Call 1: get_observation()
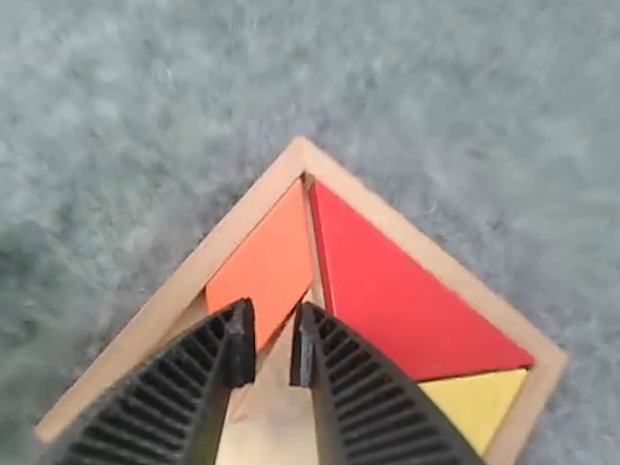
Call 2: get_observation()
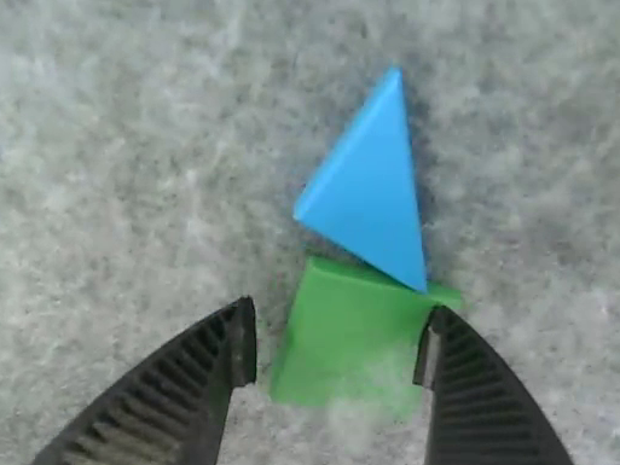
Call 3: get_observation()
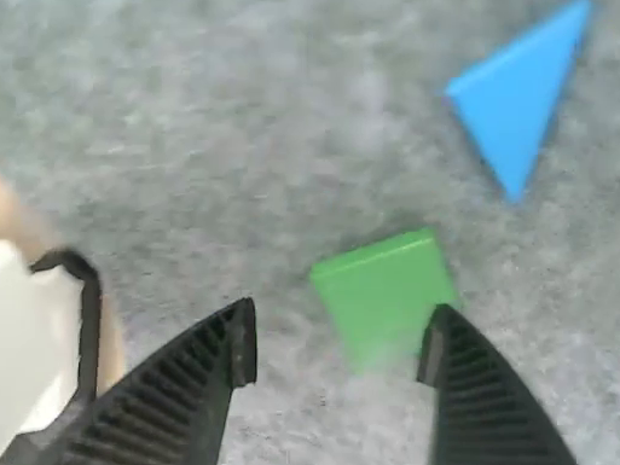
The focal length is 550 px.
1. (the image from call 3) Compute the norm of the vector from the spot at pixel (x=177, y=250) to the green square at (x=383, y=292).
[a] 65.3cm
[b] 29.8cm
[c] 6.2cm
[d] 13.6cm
c
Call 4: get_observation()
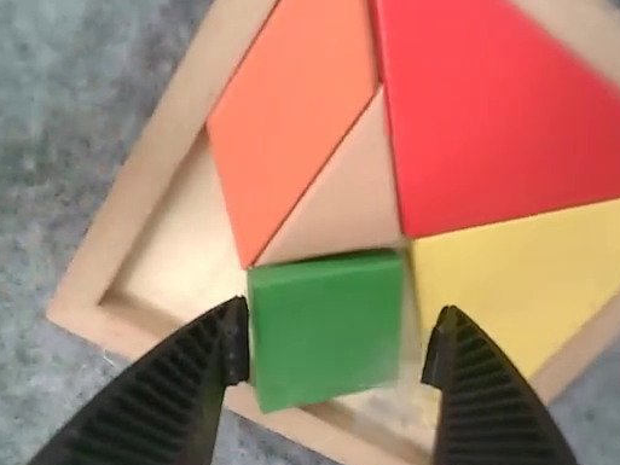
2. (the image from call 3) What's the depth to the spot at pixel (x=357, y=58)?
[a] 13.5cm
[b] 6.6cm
a
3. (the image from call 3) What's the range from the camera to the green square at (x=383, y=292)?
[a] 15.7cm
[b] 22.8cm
a
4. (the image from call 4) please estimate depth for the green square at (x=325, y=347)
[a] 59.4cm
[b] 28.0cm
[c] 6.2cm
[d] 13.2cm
d
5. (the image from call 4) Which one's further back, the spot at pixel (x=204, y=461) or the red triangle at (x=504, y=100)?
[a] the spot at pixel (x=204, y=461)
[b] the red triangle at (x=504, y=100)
b
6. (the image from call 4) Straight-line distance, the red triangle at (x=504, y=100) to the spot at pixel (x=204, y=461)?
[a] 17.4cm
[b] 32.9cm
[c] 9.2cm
c
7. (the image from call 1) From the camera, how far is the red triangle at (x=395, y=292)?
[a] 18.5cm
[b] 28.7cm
a
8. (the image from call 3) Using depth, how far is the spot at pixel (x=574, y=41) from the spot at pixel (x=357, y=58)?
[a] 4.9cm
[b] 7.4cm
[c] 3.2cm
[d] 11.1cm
a
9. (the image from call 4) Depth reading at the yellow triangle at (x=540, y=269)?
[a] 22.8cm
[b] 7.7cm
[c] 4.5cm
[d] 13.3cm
d
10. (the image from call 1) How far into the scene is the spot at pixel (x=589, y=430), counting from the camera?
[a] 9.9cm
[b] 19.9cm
b
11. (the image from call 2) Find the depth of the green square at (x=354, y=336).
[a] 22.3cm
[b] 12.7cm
b
